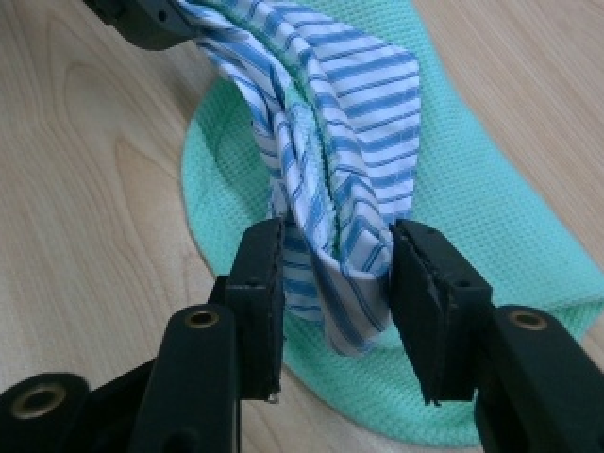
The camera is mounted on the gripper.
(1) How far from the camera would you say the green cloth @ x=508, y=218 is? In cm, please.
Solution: 15.9 centimetres
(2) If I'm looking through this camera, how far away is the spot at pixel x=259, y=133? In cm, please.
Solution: 13.1 centimetres
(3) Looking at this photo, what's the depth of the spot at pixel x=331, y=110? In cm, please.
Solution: 11.8 centimetres
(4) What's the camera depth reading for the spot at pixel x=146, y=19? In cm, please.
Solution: 12.8 centimetres
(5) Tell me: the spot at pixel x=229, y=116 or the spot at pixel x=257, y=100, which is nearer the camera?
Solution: the spot at pixel x=257, y=100
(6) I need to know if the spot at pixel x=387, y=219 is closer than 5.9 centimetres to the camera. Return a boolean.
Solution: false
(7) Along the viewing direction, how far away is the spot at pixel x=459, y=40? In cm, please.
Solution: 20.8 centimetres
